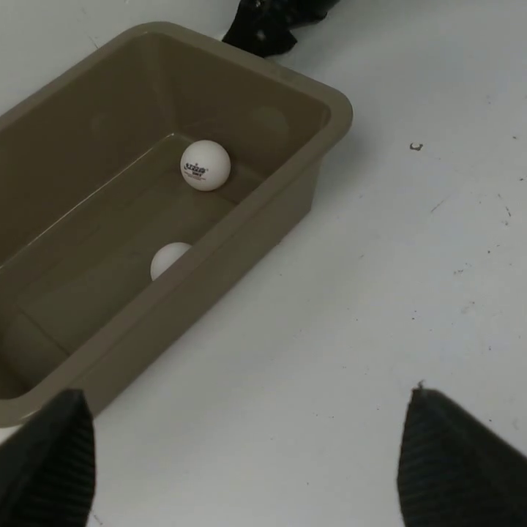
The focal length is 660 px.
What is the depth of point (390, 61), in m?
0.628
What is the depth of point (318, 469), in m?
0.388
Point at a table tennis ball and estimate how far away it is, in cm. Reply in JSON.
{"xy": [204, 162], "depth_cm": 51.0}
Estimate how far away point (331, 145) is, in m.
0.414
